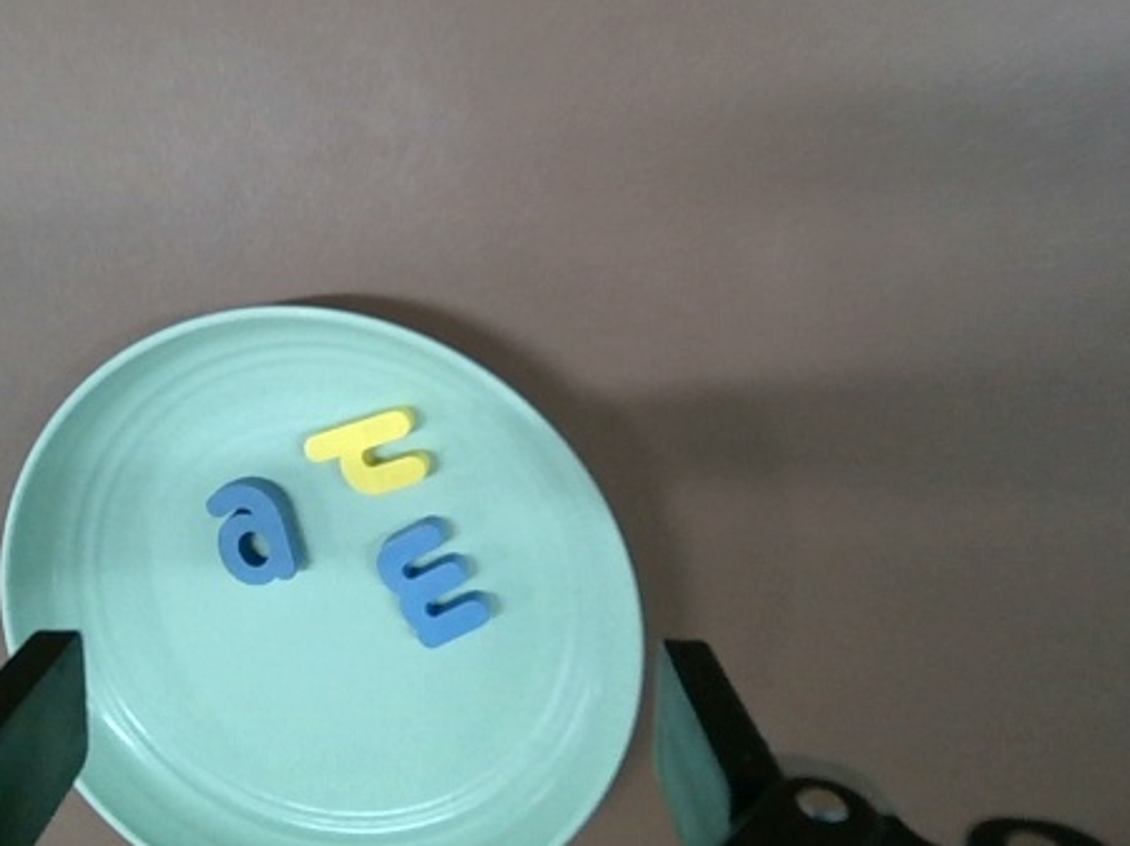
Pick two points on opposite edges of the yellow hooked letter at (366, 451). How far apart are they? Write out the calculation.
Physical size ≈ 2.4 cm
Endpoints: (356, 419), (380, 493)
Size in pixels = √((380 - 356)² + (493 - 419)²) = 78 px
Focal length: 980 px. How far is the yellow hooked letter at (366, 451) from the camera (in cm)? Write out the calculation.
Depth = focal length × physical size / size in pixels = 980 × 2.4 / 78 = 30.2 cm
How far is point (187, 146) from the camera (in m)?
0.299
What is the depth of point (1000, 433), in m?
0.273
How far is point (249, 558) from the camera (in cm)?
30.7
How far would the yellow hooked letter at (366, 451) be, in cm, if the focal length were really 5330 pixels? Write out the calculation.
Depth = focal length × physical size / size in pixels = 5330 × 2.4 / 78 = 164.0 cm
